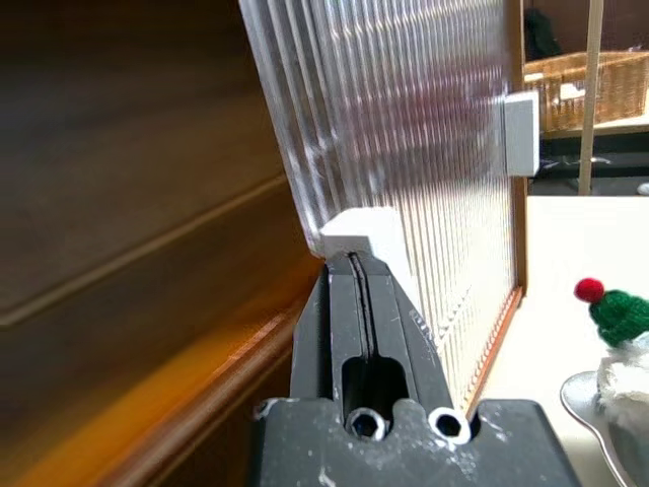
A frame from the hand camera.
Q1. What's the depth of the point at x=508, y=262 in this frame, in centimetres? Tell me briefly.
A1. The point at x=508, y=262 has a depth from the camera of 34.0 centimetres.

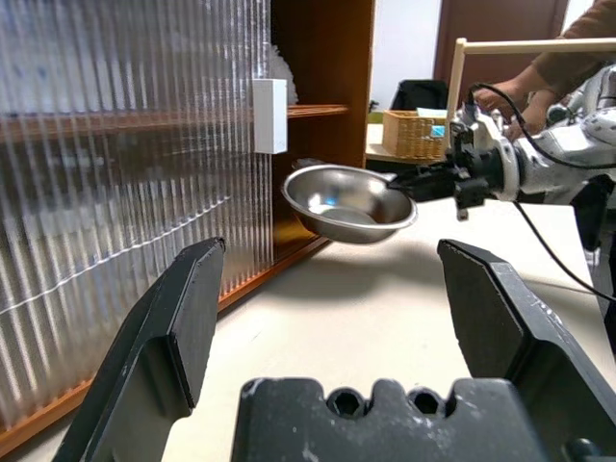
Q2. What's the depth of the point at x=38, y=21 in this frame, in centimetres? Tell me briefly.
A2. The point at x=38, y=21 has a depth from the camera of 18.1 centimetres.

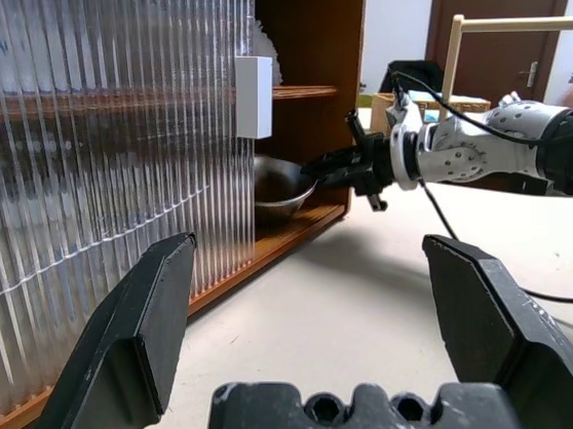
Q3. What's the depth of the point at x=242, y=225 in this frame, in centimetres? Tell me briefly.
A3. The point at x=242, y=225 has a depth from the camera of 35.0 centimetres.

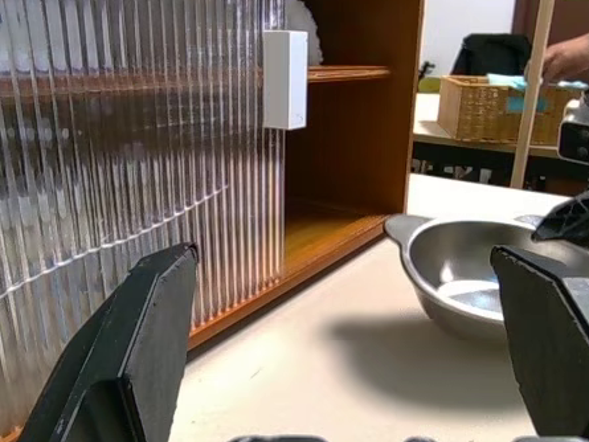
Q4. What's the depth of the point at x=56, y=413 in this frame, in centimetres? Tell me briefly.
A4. The point at x=56, y=413 has a depth from the camera of 6.6 centimetres.

